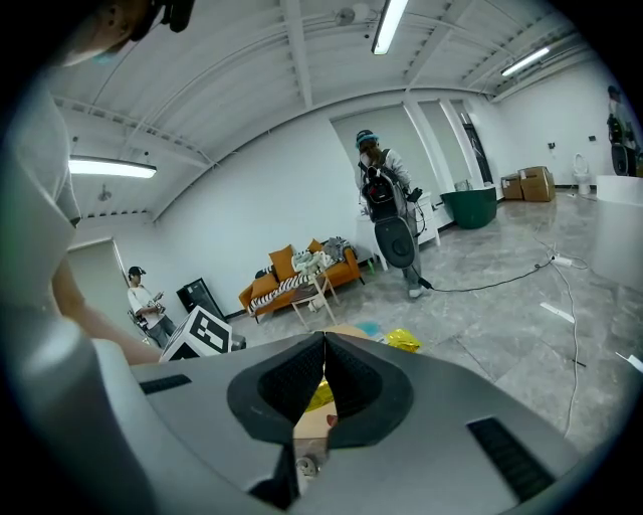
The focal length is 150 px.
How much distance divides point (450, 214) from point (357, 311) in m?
2.42

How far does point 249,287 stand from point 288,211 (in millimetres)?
1343

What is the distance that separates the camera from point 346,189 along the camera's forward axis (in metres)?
2.24

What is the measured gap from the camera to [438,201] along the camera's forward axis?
2.37m

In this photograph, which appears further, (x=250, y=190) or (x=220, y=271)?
(x=220, y=271)

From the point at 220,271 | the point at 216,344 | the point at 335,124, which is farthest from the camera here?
the point at 220,271

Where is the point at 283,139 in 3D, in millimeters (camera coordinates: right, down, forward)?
(-674, -1952, 2041)

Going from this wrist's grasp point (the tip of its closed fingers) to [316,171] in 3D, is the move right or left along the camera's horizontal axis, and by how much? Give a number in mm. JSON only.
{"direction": "left", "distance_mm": 122}

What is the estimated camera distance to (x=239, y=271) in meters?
2.50

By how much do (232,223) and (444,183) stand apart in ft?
12.74

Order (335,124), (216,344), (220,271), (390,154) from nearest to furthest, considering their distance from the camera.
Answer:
(216,344) → (390,154) → (335,124) → (220,271)

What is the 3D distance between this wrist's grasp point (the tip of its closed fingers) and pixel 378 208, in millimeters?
1250

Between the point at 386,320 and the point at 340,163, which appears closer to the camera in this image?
the point at 386,320

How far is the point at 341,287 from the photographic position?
217.5cm

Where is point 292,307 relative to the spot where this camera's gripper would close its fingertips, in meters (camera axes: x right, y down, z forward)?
(-0.486, 0.684, 2.115)

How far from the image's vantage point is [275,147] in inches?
81.47

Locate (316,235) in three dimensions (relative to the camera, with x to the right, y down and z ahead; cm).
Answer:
(-13.1, -37.1, 239.5)

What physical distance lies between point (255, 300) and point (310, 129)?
9.170 feet

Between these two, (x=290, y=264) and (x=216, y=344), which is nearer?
(x=216, y=344)

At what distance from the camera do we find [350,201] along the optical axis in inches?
89.72

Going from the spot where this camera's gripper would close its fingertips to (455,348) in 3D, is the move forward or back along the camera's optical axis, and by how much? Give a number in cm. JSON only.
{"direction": "forward", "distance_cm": 56.3}

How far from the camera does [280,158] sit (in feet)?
6.94

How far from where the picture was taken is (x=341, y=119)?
2025 millimetres

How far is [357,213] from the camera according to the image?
232.1 centimetres

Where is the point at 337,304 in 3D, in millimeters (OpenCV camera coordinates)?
(145, 551, 1795)

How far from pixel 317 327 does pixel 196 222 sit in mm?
2831

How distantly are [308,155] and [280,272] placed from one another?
1896 mm
